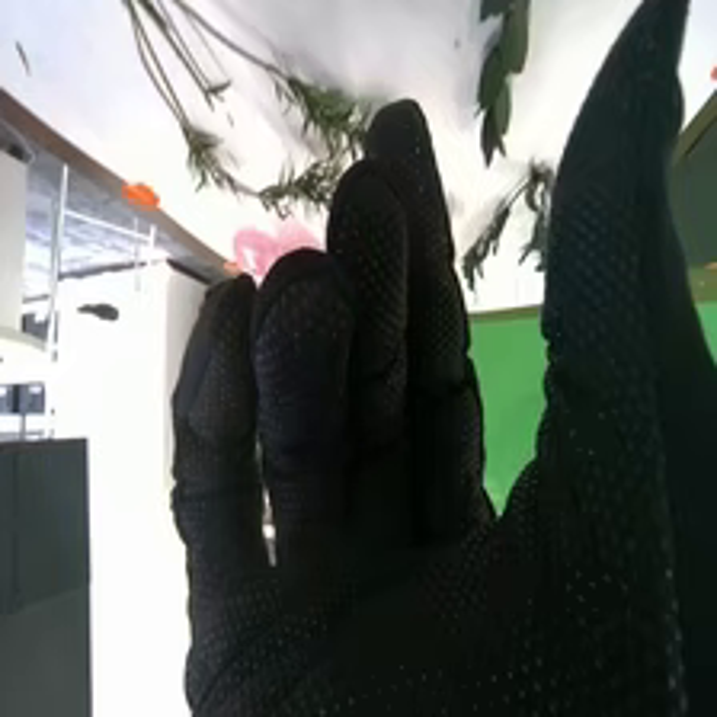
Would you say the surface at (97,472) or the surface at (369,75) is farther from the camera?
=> surface at (97,472)
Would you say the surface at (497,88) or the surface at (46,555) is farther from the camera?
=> surface at (46,555)
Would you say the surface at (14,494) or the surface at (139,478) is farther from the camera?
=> surface at (139,478)
